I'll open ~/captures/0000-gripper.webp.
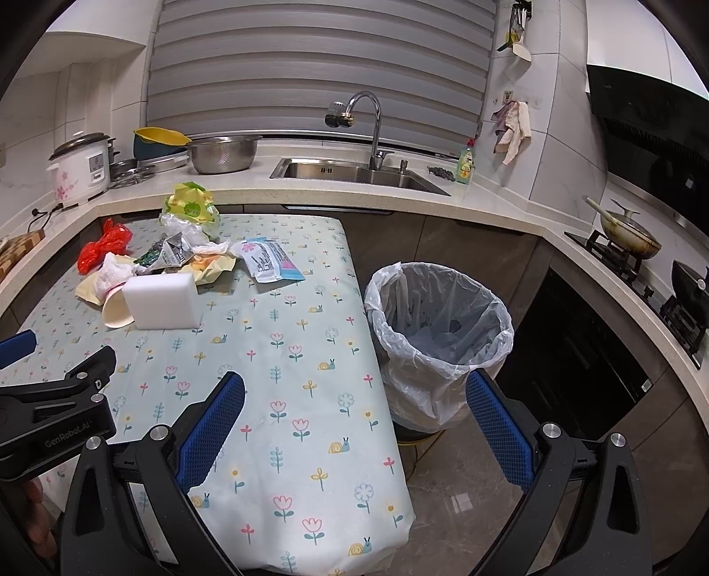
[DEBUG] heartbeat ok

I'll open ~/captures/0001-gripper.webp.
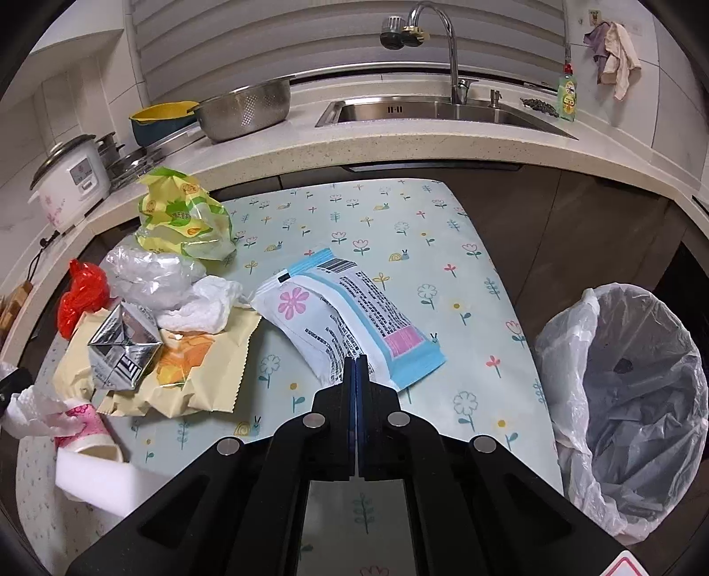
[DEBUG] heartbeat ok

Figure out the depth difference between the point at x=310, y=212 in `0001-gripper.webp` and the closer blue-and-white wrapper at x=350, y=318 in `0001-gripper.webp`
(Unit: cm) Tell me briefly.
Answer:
Just about 16.3cm.
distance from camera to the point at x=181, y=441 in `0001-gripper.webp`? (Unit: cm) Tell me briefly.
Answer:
15.0cm.
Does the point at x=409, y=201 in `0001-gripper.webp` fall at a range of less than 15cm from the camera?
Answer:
no
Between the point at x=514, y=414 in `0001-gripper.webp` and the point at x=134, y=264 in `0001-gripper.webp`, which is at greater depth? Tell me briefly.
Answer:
Farther: the point at x=134, y=264 in `0001-gripper.webp`
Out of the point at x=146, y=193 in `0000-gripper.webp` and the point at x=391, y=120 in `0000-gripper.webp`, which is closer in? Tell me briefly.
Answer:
Looks like the point at x=146, y=193 in `0000-gripper.webp`.
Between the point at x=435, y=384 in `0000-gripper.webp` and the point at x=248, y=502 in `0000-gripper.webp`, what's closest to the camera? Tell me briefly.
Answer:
The nearer one is the point at x=248, y=502 in `0000-gripper.webp`.
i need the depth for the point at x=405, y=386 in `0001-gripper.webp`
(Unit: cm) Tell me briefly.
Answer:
It's about 16.3cm away.
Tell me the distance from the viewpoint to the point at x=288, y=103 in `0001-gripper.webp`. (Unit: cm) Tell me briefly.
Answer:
About 52.0cm.
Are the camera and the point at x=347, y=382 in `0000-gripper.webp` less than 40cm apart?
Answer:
yes
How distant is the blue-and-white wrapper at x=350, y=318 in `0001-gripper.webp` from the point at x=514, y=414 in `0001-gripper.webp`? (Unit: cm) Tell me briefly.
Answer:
Close to 12.3cm.
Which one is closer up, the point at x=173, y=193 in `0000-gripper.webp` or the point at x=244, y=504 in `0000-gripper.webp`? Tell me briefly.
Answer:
The nearer one is the point at x=244, y=504 in `0000-gripper.webp`.
